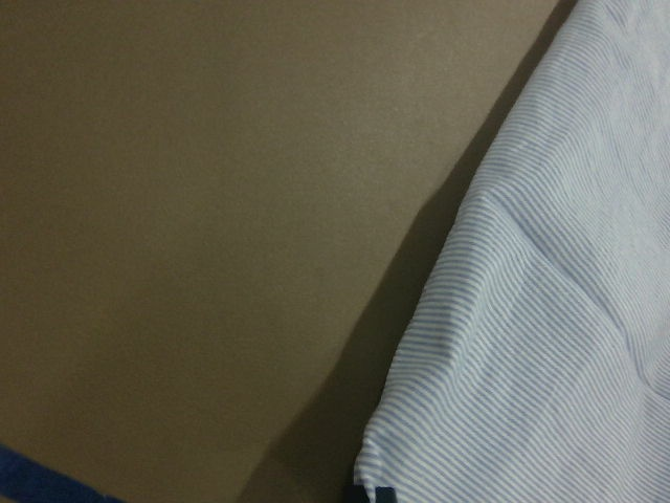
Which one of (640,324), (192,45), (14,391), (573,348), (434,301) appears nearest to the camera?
(14,391)

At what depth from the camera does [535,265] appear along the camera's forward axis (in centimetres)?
20.4

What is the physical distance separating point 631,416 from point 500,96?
0.17 m

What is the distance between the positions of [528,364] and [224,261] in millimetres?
131

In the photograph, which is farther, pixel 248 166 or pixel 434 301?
pixel 434 301

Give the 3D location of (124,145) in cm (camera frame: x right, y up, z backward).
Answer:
(-5.8, 3.0, -13.4)

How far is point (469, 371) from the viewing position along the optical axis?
0.592ft

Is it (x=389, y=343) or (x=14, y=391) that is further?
(x=389, y=343)

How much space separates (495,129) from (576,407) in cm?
12.7

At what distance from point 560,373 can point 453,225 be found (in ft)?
0.27

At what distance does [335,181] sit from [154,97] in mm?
63

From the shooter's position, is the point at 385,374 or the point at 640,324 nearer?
the point at 385,374

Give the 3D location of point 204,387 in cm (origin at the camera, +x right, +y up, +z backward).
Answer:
(-4.0, -4.0, -14.8)

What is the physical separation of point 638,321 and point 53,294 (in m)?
0.26

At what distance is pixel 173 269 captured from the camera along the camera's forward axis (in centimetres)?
14.2

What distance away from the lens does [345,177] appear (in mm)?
172

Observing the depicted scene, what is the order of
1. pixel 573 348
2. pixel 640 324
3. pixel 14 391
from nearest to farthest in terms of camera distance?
pixel 14 391 → pixel 573 348 → pixel 640 324

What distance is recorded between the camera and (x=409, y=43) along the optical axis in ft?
0.61

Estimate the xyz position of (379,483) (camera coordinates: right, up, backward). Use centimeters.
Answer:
(1.4, -7.4, -15.8)

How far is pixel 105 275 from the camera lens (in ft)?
0.43

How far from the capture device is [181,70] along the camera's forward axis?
0.14 meters

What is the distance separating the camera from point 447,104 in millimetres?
197

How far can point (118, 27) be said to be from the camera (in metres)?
0.13
